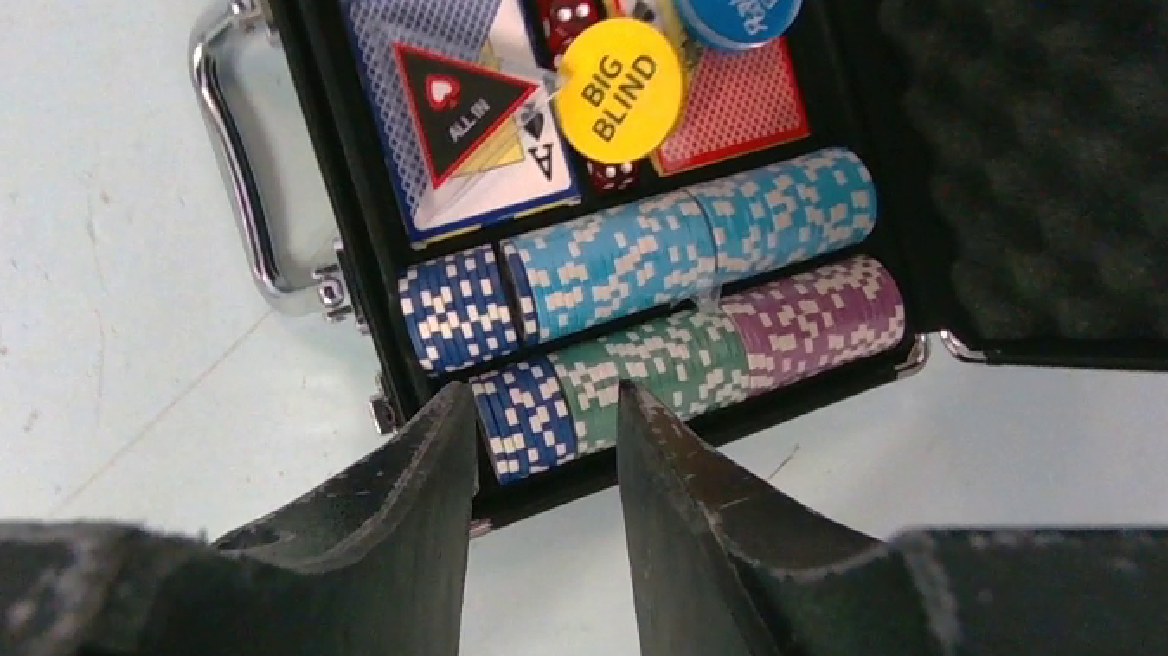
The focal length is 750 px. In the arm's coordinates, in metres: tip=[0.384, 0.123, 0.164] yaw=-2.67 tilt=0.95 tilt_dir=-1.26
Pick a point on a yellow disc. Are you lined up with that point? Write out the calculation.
Yellow disc: pixel (620, 99)
Spot straight below the gripper: (466, 371)
Gap right in the picture ~ 0.048 m
Gap up in the picture ~ 0.097 m
Picture right, in the arm's axes = (cos(yaw), sin(yaw)) = (cos(-2.67), sin(-2.67)) = (-0.891, -0.454)
Picture up, in the arm's axes = (-sin(yaw), cos(yaw)) = (0.454, -0.891)
Move = gap right * picture right + gap up * picture up = 0.048 * (-0.891, -0.454) + 0.097 * (0.454, -0.891) = (0.001, -0.108) m
Target = tip + move = (0.384, 0.123) + (0.001, -0.108) = (0.385, 0.015) m
Distance to move = sqrt(0.001**2 + (-0.108)**2) = 0.108 m
Lined up (within 0.02 m)? 0.108 >= 0.02, so no
